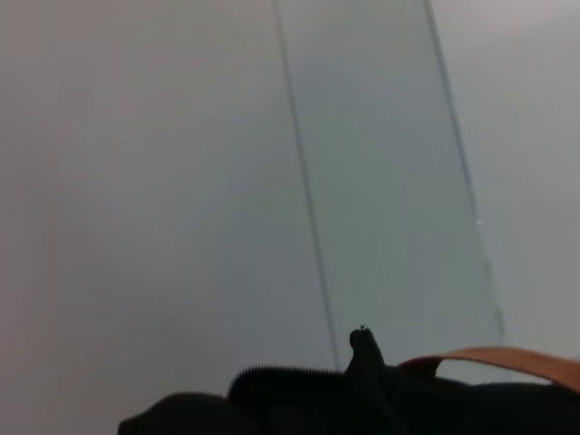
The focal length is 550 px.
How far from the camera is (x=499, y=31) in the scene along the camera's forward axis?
96.5 centimetres

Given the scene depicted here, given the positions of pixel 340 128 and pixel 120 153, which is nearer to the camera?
pixel 120 153

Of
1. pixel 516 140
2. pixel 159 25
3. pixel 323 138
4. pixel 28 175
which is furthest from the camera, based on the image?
pixel 516 140

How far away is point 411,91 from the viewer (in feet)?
3.078

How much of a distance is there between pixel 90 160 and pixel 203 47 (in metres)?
0.198

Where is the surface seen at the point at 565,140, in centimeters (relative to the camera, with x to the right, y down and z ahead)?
(44.8, -12.8, 88.7)

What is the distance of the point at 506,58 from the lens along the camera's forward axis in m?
0.957

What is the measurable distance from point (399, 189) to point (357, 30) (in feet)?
0.832

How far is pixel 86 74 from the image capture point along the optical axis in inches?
18.30

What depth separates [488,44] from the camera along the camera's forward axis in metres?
0.979

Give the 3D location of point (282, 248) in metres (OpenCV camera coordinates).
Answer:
(-0.002, 0.033, 0.629)

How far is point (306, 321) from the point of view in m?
0.647

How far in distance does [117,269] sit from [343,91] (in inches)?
18.47

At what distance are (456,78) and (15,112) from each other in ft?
2.665

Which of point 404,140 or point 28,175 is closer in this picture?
point 28,175

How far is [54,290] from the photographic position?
0.420 meters

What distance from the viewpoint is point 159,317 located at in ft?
1.574

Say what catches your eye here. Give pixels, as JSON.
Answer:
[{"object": "strap", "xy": [507, 362]}]
